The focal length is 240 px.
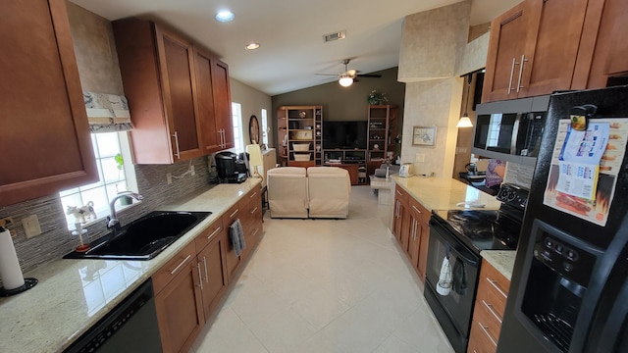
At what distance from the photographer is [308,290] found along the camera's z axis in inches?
96.0

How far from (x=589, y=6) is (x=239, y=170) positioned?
3.20 m

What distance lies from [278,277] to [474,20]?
4.02 metres

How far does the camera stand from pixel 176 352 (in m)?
1.55

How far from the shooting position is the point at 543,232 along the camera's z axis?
0.94 metres

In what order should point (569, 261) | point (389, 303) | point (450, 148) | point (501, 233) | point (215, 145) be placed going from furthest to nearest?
1. point (450, 148)
2. point (215, 145)
3. point (389, 303)
4. point (501, 233)
5. point (569, 261)

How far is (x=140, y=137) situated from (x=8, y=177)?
105 cm

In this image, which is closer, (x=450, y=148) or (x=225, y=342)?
(x=225, y=342)

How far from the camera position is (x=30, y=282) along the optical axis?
1.15 meters

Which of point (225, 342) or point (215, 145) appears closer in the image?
point (225, 342)

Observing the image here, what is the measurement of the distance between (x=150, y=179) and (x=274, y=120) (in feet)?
18.8

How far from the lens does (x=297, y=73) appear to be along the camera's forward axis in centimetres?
495

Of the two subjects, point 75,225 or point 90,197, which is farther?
point 90,197

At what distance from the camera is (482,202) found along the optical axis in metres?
2.21

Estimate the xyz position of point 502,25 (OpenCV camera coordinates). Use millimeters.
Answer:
(1286, -1032, 1665)

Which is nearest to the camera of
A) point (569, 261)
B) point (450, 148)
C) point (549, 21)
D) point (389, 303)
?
point (569, 261)

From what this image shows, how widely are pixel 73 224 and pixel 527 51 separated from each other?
2.87 metres

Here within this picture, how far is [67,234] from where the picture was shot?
1.43 meters

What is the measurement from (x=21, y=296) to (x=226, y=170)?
2193 mm

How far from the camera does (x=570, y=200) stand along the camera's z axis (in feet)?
2.74

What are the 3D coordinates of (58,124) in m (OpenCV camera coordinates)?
(-1.09, -0.22, 1.05)

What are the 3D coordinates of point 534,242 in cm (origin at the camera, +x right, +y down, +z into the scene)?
(88, 26, 98)

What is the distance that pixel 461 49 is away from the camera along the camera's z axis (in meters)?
2.85
